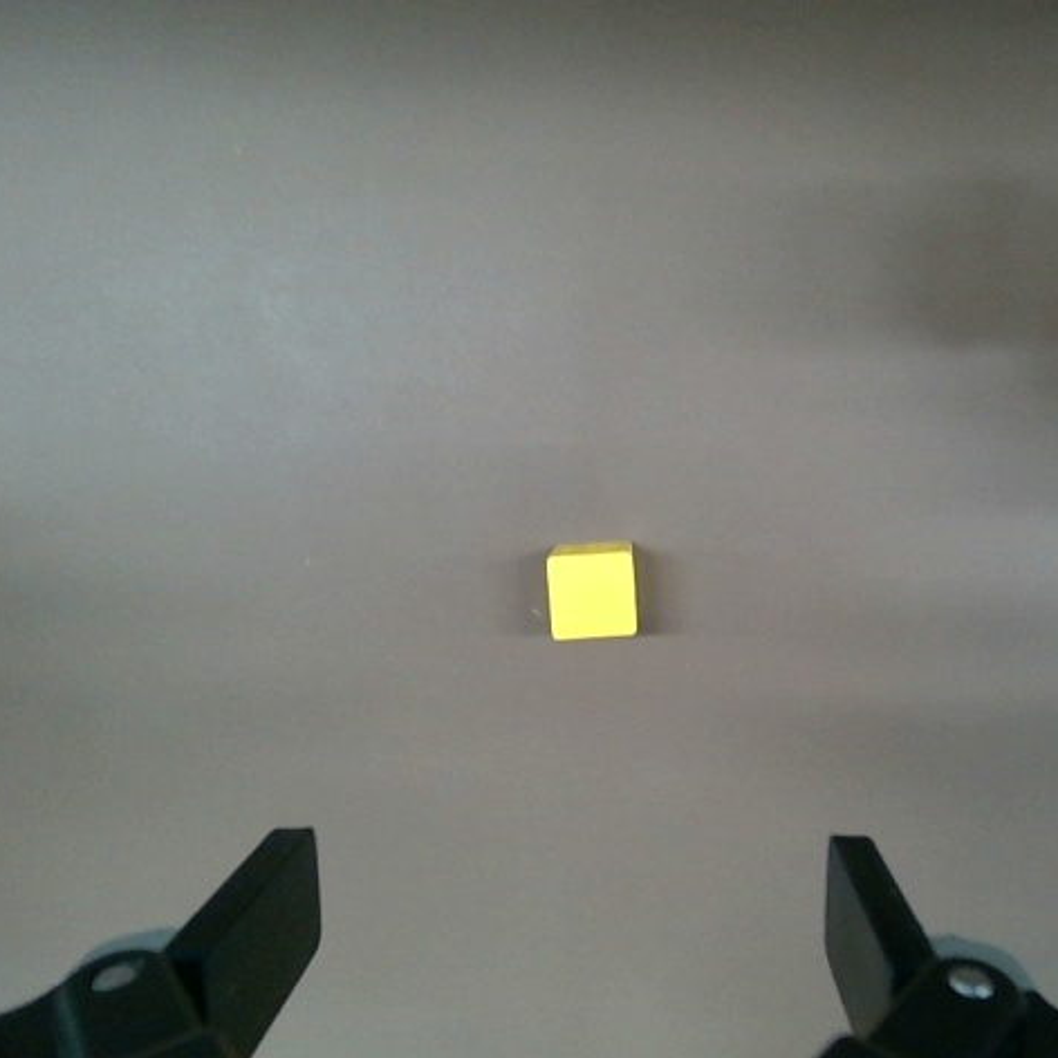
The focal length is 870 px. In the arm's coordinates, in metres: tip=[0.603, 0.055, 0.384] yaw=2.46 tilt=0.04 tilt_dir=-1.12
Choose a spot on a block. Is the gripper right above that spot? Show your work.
Block: at (590, 590)
Where the gripper would land: (637, 588)
Offset right in the image ≈ -0.027 m
Offset up in the image ≈ -0.001 m
Image right, in the arm's axes = (cos(yaw), sin(yaw)) = (cos(2.46), sin(2.46)) = (-0.777, 0.630)
Image up, in the arm's axes = (-sin(yaw), cos(yaw)) = (-0.630, -0.777)
Move = offset right * image right + offset up * image up = -0.027 * (-0.777, 0.630) + (-0.001) * (-0.630, -0.777) = (0.022, -0.016) m
Goal = tip + move = (0.603, 0.055) + (0.022, -0.016) = (0.625, 0.039) m
Distance to move = sqrt(0.022^2 + (-0.016)^2) = 0.027 m
Lined up (within 0.02 m)? 0.027 >= 0.02, so no
